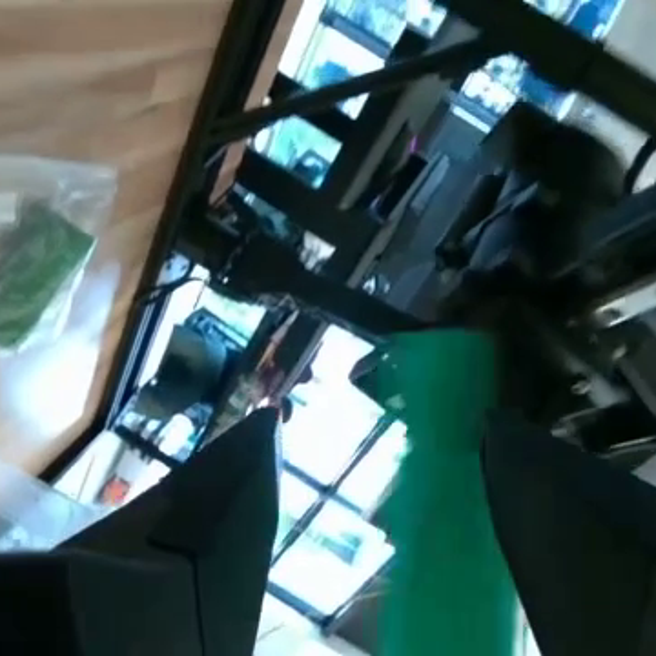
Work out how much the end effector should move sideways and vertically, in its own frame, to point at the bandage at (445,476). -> 24 millimetres to the right / 49 millimetres down.
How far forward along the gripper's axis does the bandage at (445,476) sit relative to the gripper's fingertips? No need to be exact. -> Approx. 56 millimetres.
